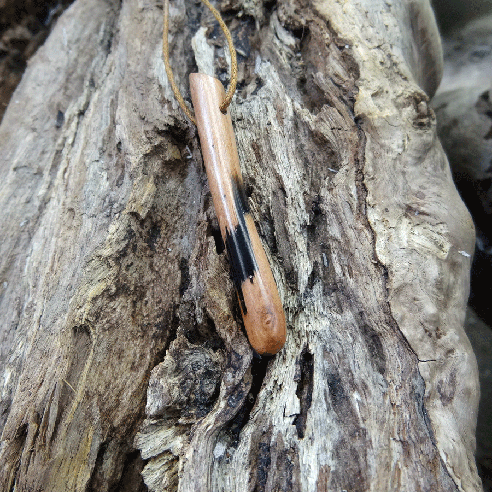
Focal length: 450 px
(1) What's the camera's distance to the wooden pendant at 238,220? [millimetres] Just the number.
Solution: 98
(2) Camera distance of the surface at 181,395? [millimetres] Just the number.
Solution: 91
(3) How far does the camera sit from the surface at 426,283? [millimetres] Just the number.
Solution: 94
